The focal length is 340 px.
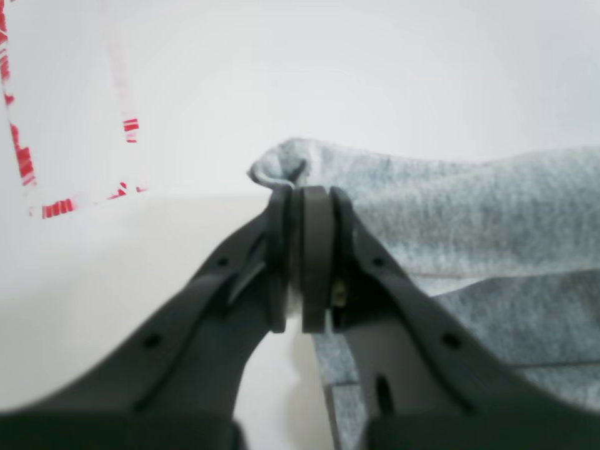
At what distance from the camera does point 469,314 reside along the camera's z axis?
0.15 m

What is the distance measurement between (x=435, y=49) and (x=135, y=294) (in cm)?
20.8

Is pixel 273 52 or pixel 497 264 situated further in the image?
pixel 273 52

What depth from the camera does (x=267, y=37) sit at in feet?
0.61

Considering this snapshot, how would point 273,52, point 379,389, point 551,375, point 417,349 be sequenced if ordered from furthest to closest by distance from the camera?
point 273,52 > point 551,375 > point 379,389 > point 417,349

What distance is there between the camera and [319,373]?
17.0 cm

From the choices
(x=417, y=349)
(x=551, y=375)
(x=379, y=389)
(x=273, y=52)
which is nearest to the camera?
(x=417, y=349)

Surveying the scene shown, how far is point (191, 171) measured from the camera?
192 millimetres

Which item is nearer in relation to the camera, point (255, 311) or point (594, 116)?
point (255, 311)

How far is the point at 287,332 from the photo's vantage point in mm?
175

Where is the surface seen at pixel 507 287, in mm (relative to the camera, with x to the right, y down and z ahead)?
(93, 28, 150)

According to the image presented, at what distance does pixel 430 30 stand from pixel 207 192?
0.468ft

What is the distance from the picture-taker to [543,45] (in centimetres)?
15.8

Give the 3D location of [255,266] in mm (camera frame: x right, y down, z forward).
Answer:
(-11, 11, 86)

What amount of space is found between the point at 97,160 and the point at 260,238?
16.0 cm

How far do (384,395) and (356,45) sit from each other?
16.6cm

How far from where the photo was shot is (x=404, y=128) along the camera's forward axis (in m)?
0.17

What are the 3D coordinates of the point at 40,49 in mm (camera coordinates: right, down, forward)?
(-166, -112, 218)

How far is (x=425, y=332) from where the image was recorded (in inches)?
2.49

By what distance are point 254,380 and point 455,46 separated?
19.8cm

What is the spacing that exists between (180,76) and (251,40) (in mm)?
45

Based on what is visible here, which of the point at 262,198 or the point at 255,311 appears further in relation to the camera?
the point at 262,198

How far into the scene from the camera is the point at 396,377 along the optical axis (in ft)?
0.23
